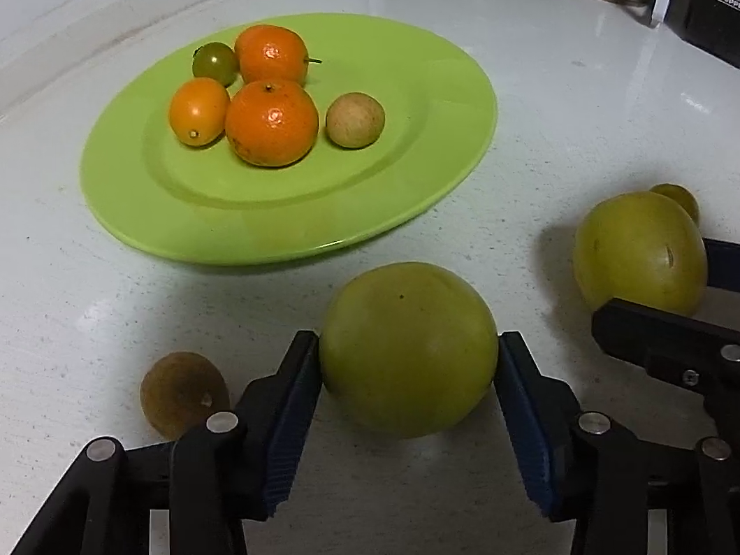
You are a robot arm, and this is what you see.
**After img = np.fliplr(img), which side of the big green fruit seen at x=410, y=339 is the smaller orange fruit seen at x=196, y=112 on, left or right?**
right

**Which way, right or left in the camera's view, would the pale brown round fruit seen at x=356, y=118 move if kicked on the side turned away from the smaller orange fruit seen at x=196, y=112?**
left

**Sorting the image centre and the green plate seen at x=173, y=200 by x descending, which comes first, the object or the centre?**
the centre

